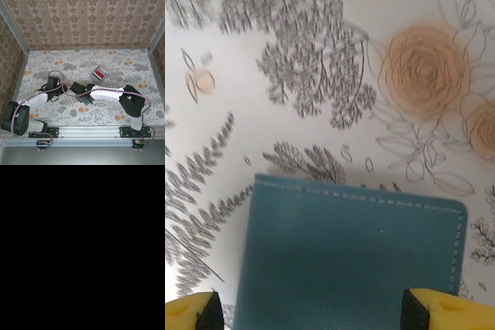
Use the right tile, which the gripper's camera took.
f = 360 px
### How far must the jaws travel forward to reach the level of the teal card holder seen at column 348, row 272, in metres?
0.024 metres.

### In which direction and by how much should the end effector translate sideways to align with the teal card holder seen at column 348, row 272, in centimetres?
Right by 1.2 centimetres.

